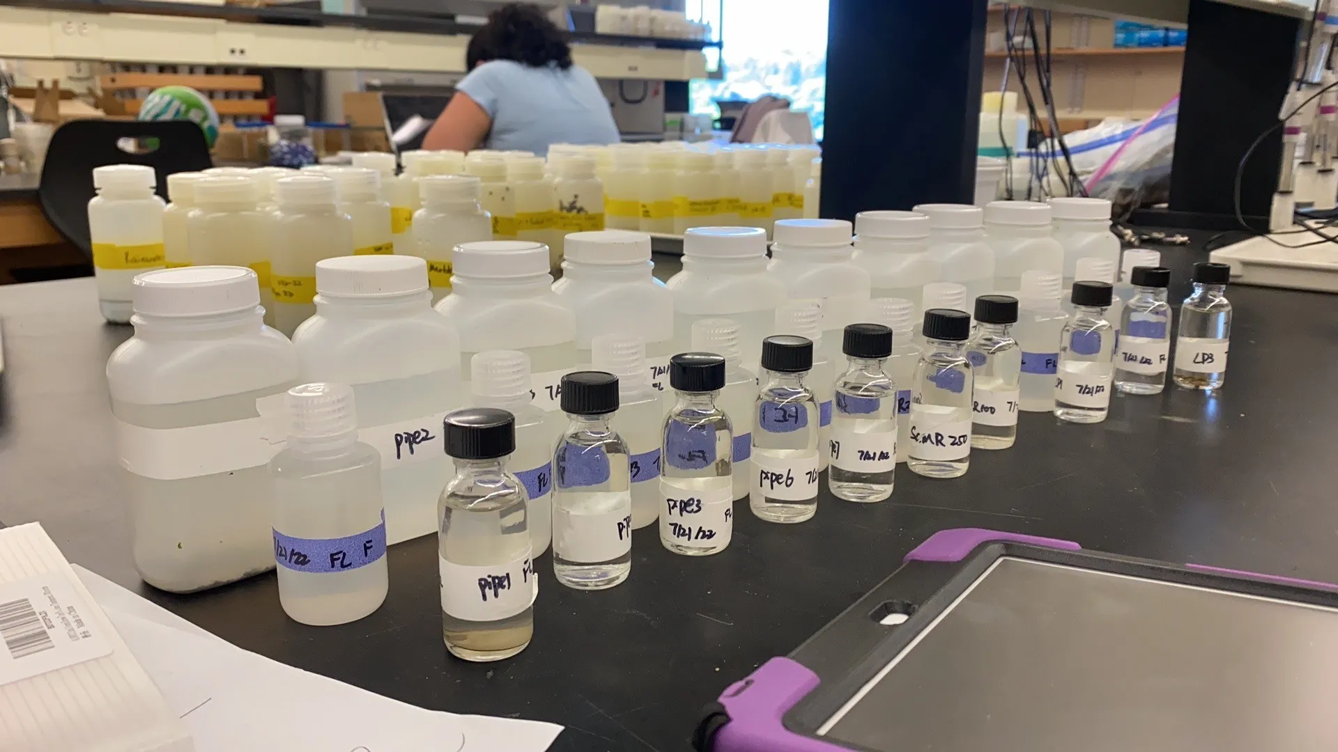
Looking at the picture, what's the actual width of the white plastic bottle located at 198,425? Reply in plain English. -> Roughly 6.4 cm.
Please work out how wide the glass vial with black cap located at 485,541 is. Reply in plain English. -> Best guess: 3.3 cm.
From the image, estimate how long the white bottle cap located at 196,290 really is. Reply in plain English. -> I'd say 4.8 cm.
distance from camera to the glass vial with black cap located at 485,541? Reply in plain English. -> Depth: 48.0 cm.
